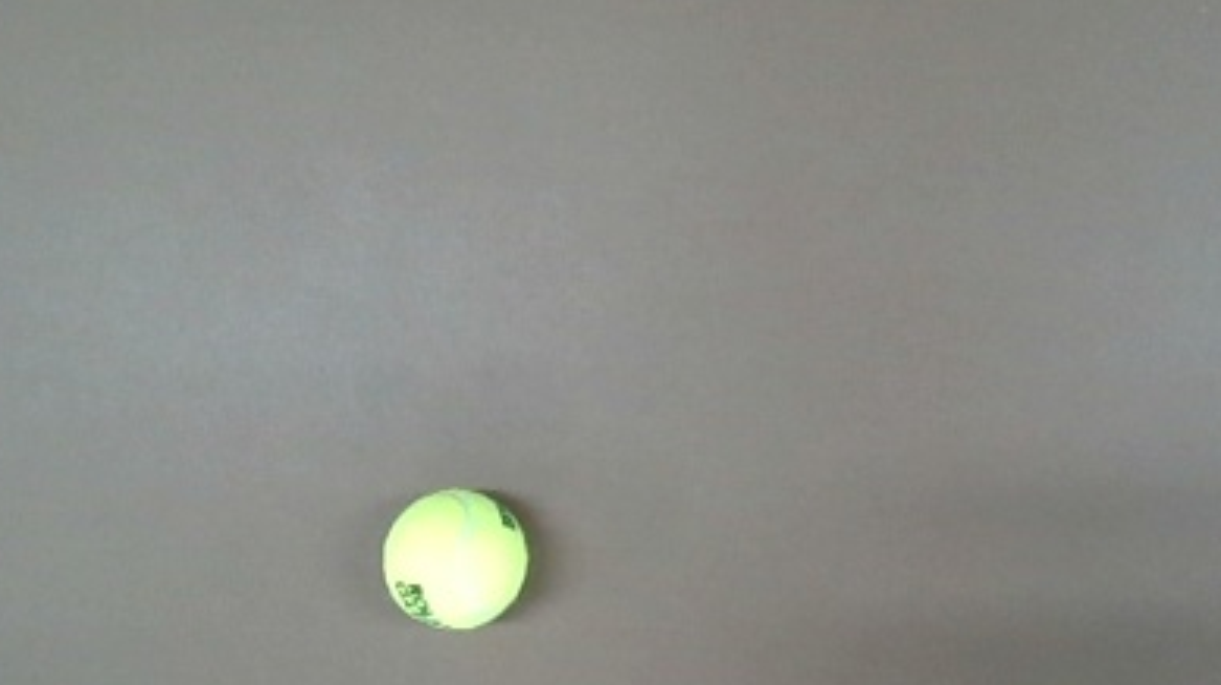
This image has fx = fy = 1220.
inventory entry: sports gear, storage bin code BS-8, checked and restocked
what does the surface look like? it's a plain, smooth-looking grey surface.
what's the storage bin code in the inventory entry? the storage bin code is BS-8.
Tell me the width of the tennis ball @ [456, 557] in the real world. The estimated width of the tennis ball @ [456, 557] is 6.9 cm.
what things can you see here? there's just a yellow-green tennis ball.
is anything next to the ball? no, nothing next to it
